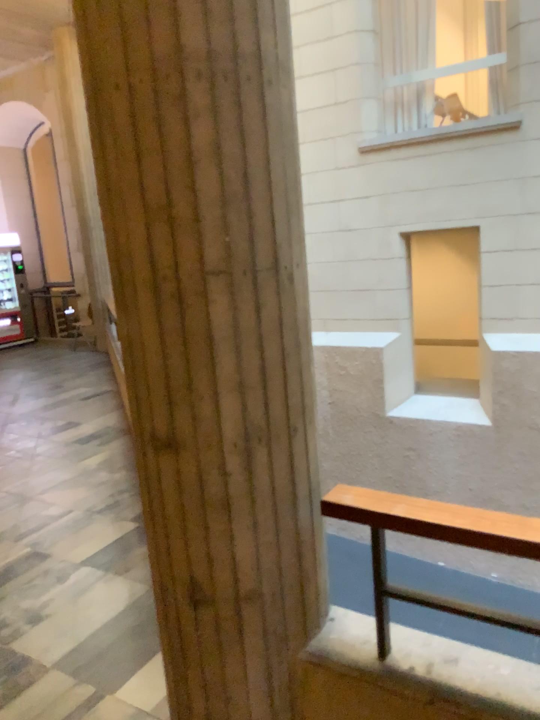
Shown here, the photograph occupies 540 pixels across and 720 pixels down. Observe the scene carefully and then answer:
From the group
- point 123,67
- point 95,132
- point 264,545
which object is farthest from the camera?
point 264,545

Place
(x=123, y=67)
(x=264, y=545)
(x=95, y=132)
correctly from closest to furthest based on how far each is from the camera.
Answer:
(x=123, y=67) → (x=95, y=132) → (x=264, y=545)

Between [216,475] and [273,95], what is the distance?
0.94m

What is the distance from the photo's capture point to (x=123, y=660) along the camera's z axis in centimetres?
233

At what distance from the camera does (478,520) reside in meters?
1.38

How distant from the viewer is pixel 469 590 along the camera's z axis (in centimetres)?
151

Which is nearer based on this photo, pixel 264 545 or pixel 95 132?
pixel 95 132

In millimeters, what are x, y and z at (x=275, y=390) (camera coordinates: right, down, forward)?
(18, 100, 1512)

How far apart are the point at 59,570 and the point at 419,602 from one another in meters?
2.16

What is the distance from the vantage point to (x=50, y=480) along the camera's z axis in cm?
426

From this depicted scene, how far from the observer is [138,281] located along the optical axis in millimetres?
1447

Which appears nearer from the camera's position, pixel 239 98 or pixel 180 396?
pixel 239 98

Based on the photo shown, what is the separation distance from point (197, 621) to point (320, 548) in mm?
400

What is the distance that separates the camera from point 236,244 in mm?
1406

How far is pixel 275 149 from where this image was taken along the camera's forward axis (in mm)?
1431

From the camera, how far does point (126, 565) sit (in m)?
3.01

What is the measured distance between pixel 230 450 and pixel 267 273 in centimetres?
45

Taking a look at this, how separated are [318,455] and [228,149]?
0.87 meters

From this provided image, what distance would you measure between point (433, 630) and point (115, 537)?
213 cm

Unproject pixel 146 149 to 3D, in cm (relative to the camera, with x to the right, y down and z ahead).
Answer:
(-28, -47, 136)

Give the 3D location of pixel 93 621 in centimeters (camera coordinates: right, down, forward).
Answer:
(-77, 118, 259)

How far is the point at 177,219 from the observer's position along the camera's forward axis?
137cm

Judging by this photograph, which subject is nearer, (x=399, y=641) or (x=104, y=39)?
(x=104, y=39)
